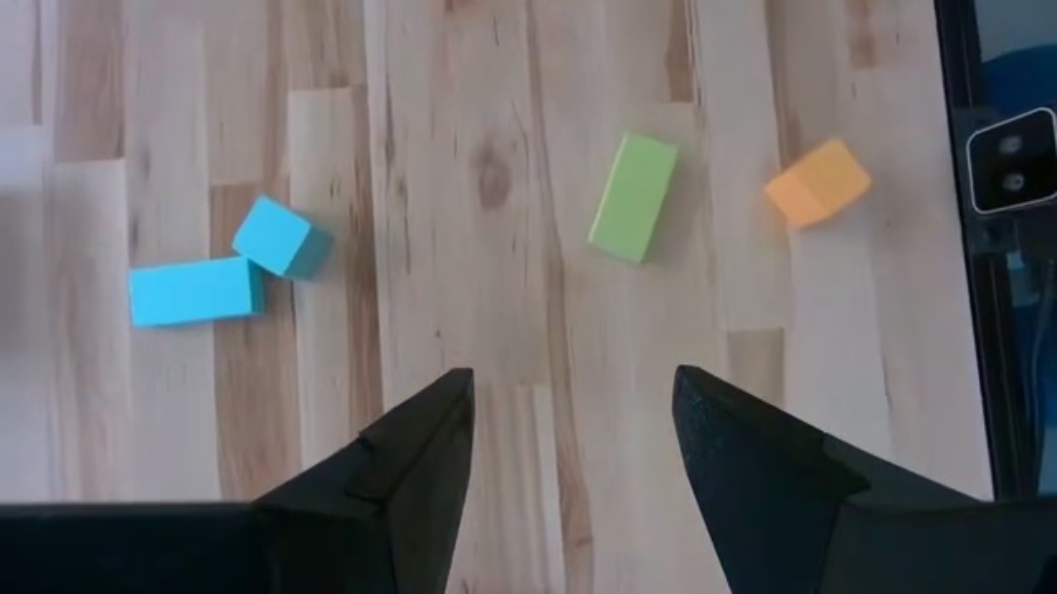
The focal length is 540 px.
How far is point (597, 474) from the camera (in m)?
0.276
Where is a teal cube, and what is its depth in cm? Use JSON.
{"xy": [281, 240], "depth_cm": 25.3}
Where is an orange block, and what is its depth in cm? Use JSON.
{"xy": [823, 182], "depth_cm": 25.7}
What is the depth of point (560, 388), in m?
0.279
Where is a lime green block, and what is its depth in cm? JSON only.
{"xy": [639, 175], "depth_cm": 27.2}
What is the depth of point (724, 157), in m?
0.287
